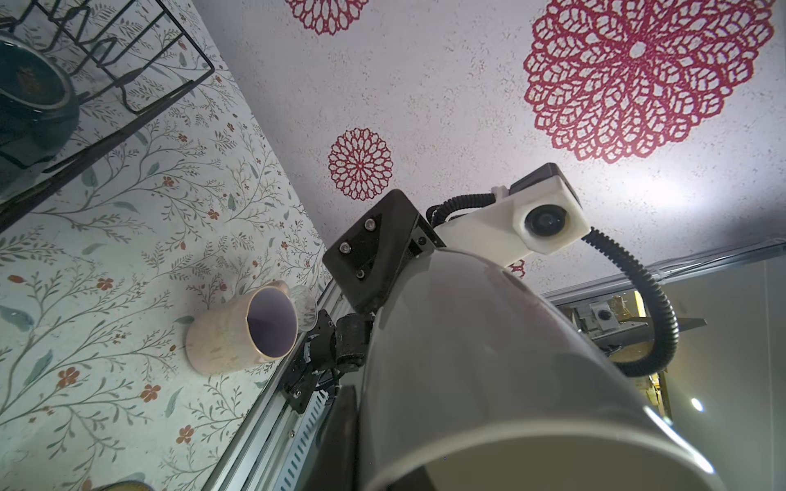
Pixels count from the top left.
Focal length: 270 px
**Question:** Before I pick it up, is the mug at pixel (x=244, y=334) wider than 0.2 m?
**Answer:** no

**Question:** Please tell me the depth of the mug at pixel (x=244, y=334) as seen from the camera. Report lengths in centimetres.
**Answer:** 30.6

